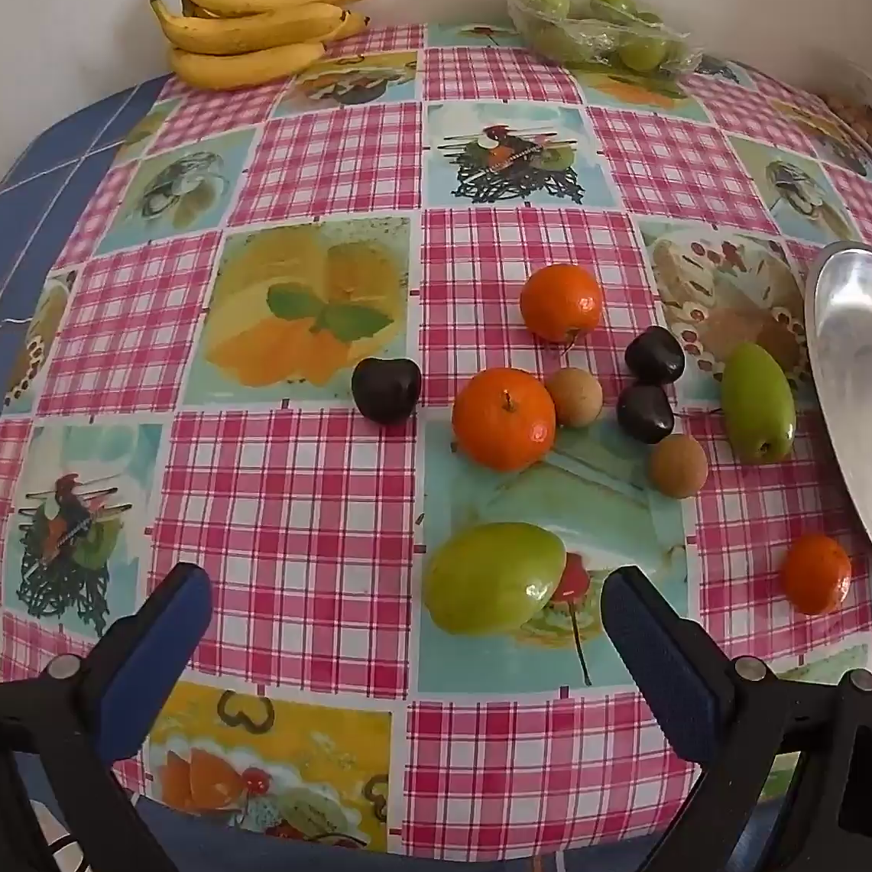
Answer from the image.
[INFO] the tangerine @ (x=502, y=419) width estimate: 3.9 cm
